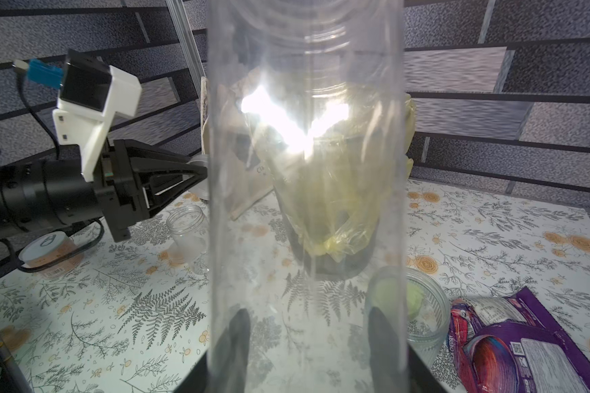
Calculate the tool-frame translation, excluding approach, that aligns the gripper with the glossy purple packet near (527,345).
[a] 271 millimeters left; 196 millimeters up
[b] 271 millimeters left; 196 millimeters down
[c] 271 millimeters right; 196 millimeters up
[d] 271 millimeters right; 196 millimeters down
d
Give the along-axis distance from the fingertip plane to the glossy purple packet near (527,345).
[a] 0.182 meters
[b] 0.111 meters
b
